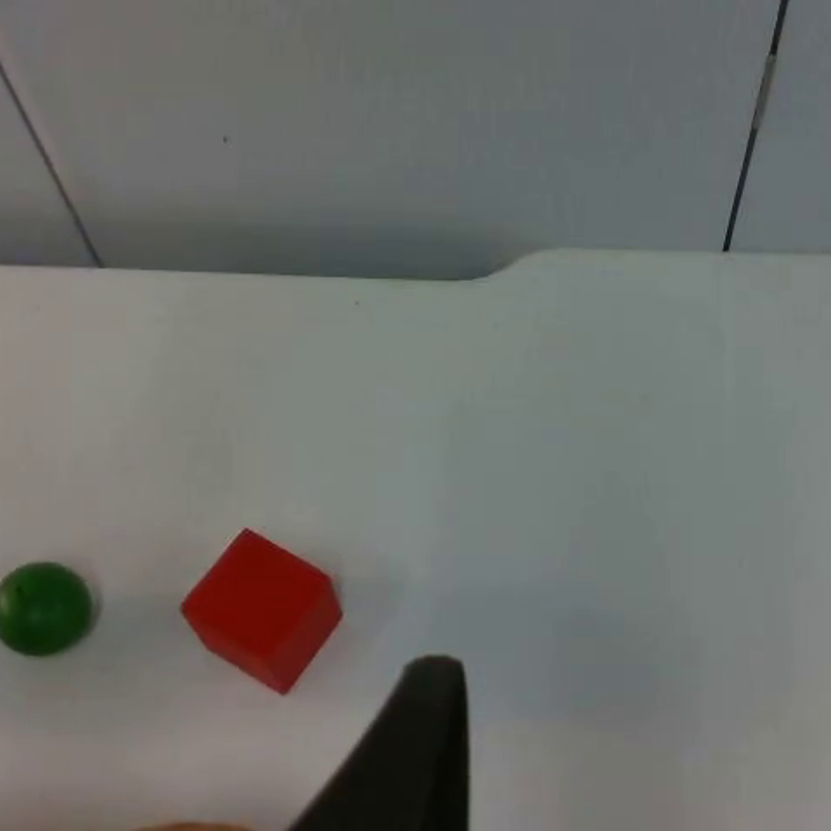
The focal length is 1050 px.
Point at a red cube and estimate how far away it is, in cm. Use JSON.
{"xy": [262, 610], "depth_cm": 46.9}
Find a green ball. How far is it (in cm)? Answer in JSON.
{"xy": [42, 606], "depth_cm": 48.4}
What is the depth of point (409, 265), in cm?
66.9
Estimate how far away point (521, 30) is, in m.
0.513
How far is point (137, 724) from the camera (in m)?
0.490
